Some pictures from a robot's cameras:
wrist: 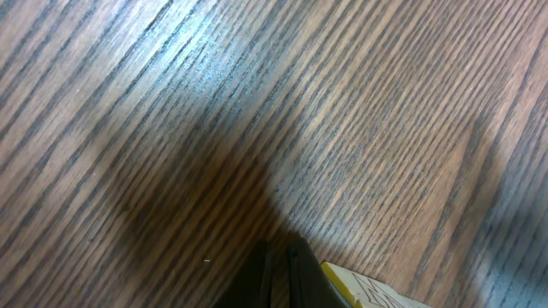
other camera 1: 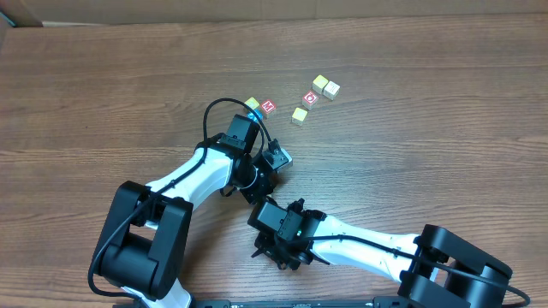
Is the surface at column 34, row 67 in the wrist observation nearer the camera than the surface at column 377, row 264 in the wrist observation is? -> Yes.
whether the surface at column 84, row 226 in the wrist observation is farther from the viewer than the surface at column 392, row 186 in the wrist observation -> No.
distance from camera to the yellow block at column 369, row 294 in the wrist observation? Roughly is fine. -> ~89 millimeters.
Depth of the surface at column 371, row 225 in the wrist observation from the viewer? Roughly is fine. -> ~105 millimeters.
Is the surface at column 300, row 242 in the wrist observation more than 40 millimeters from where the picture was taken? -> Yes.
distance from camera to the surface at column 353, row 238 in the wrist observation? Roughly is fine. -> ~104 millimeters.
